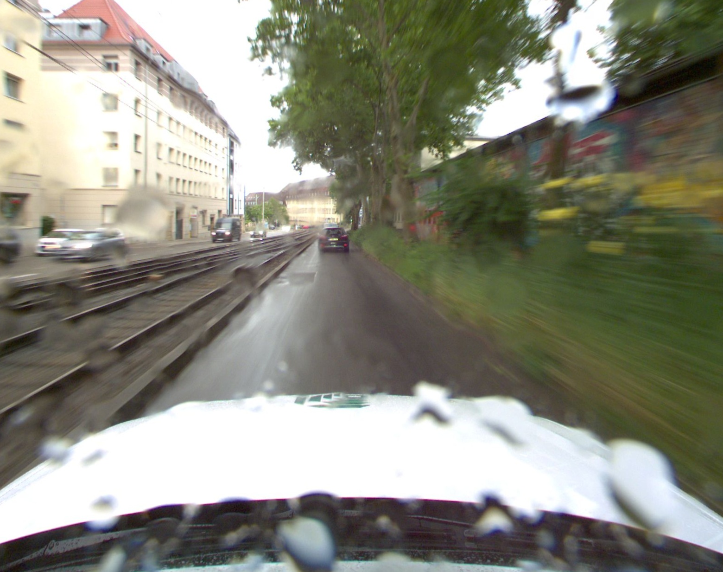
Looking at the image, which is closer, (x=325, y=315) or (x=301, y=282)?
(x=325, y=315)

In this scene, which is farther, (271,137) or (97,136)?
(271,137)

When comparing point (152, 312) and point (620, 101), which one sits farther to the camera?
point (620, 101)

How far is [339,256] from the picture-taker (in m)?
21.3

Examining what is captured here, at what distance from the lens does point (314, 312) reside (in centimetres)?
753

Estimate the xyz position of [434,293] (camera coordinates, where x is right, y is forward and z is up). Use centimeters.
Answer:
(131, 874, -12)

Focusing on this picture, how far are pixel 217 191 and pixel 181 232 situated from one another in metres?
15.5

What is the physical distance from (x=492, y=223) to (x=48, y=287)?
10169 millimetres

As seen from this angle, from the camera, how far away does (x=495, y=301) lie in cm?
568

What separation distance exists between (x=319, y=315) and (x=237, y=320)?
129 centimetres

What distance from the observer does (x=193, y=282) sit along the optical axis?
1193 cm

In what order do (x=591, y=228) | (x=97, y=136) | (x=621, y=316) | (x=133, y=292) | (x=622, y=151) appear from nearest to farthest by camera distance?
(x=621, y=316)
(x=591, y=228)
(x=133, y=292)
(x=622, y=151)
(x=97, y=136)

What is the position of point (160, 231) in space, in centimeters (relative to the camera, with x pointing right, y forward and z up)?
(-1920, 4080, 505)

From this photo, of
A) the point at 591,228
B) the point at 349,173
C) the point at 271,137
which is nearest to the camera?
the point at 591,228

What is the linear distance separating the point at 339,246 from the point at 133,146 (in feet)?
70.7

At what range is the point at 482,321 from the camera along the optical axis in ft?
20.0

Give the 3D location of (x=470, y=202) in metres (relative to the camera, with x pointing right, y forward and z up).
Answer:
(2.01, 8.59, 1.58)

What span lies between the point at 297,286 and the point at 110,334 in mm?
4829

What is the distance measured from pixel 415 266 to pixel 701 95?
623 centimetres

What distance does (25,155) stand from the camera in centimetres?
2560

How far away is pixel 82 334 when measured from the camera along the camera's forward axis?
6.27 metres

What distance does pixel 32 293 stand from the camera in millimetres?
9550

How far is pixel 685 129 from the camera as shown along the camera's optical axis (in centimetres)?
856
